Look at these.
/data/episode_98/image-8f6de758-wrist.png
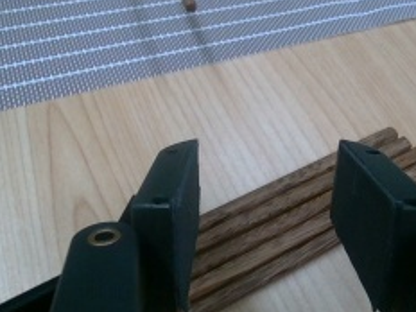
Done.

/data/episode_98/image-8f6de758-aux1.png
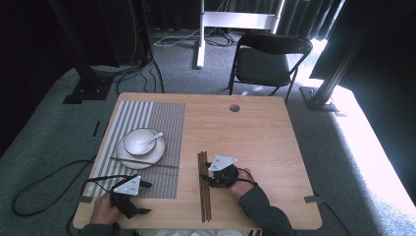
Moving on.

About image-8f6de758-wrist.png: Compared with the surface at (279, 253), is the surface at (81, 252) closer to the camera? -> Yes.
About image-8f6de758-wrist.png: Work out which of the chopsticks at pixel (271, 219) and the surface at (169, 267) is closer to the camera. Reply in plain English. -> The surface at (169, 267) is in front.
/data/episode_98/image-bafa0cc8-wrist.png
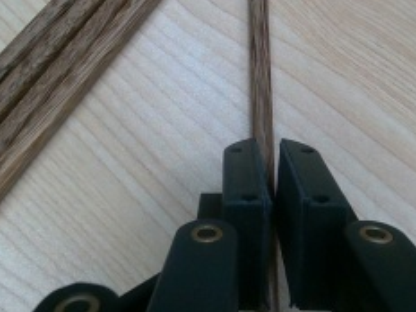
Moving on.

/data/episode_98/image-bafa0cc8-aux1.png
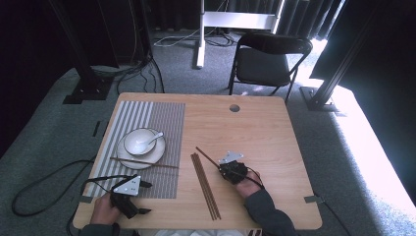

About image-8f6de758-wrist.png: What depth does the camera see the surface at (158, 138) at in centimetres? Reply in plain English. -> 17.0 cm from the camera.
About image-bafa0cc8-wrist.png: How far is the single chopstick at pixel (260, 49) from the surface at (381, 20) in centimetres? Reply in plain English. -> approx 4.9 cm
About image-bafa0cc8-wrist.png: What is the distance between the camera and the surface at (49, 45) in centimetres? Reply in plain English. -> About 12.4 cm from the camera.
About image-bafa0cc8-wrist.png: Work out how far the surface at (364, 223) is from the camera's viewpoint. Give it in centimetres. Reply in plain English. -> Roughly 7.3 cm.
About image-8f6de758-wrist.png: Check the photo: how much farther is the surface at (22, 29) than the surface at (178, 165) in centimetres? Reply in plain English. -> The surface at (22, 29) is 10.8 cm farther back.
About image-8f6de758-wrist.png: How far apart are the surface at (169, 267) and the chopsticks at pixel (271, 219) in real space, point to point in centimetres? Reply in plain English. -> Roughly 8.5 cm in a straight line.
